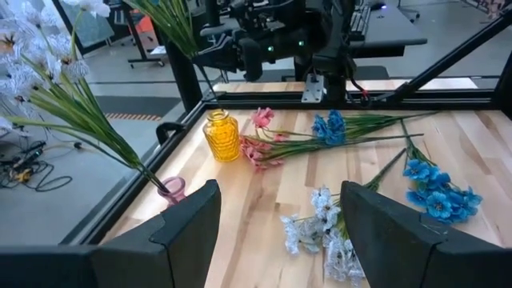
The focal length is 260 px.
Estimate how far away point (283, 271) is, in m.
0.346
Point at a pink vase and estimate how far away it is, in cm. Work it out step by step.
Pixel: (174, 182)
Endpoints: (162, 195), (185, 184)
Size in the image = √((185 − 162)² + (195 − 184)²) = 25 px
True size ≈ 3.2 cm
Distance = focal length × true size ÷ size in the image = 260 × 3.2 ÷ 25 = 33.3 cm
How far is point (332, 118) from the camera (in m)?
0.556
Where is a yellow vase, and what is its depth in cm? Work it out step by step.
Pixel: (221, 127)
Endpoints: (220, 109), (222, 160)
Size in the image = √((222 − 220)² + (160 − 109)²) = 51 px
True size ≈ 10.7 cm
Distance = focal length × true size ÷ size in the image = 260 × 10.7 ÷ 51 = 54.5 cm
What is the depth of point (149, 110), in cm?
288.5
